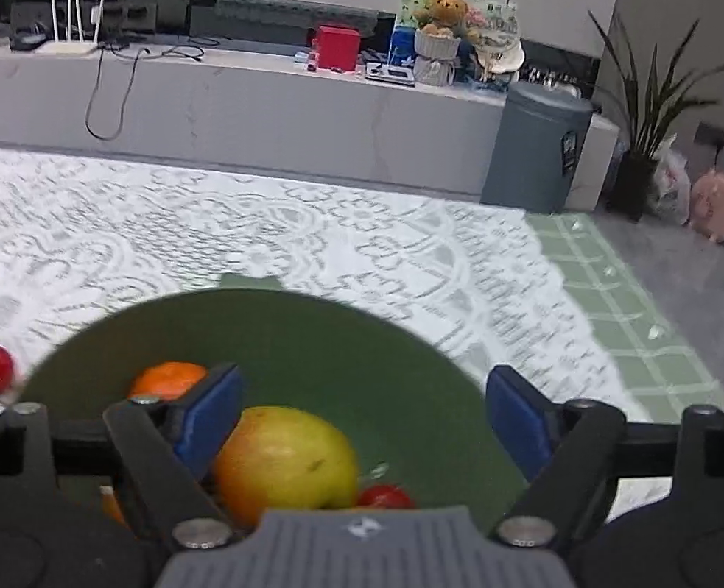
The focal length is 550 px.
Compute the depth of the cherry tomato at (384,497) in camera coordinates.
23.4 centimeters.
the green bowl at (301,330) further from lens than the mango at (286,458)
Write 1 for yes and 0 for no.
1
Estimate how far the green bowl at (301,330) lies from the mango at (286,458) in the physical scene.
7.2 centimeters.
